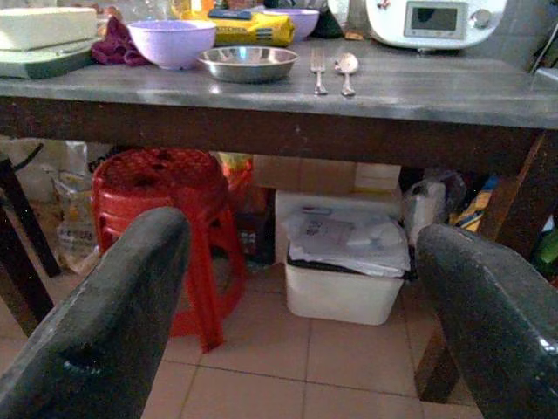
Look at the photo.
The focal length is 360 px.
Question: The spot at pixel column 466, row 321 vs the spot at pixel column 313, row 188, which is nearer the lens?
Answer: spot at pixel column 466, row 321

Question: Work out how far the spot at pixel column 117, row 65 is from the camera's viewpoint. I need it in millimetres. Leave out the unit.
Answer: 612

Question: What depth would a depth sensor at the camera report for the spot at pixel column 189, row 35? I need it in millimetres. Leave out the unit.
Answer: 541

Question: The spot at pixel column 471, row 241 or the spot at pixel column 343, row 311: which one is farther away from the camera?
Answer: spot at pixel column 343, row 311

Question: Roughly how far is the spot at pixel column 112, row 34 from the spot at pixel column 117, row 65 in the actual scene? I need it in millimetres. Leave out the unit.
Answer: 84

